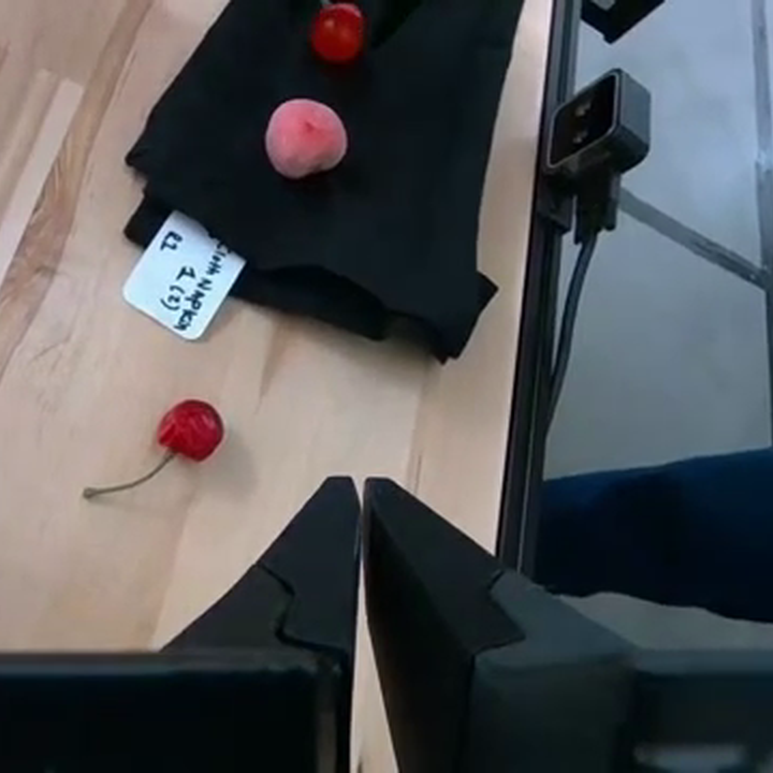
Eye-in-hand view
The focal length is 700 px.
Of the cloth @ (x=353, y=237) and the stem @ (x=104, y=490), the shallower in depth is the stem.
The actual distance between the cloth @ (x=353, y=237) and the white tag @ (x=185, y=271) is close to 72 mm.
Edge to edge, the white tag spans 36 mm.
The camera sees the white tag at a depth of 281 mm.
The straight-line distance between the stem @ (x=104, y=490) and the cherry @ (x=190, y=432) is 37 mm.
